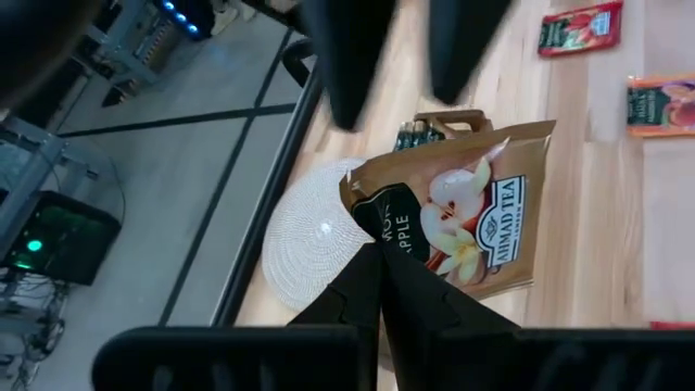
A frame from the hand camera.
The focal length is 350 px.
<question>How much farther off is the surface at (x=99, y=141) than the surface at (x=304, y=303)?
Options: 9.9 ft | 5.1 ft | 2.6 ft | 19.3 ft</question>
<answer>9.9 ft</answer>
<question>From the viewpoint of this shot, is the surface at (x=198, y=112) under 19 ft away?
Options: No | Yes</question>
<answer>Yes</answer>
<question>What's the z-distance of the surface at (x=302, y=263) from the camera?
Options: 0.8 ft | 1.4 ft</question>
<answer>1.4 ft</answer>
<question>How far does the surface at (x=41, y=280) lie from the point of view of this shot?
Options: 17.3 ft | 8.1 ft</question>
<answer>8.1 ft</answer>
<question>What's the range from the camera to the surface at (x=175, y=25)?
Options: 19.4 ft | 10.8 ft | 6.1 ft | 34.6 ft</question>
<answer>10.8 ft</answer>
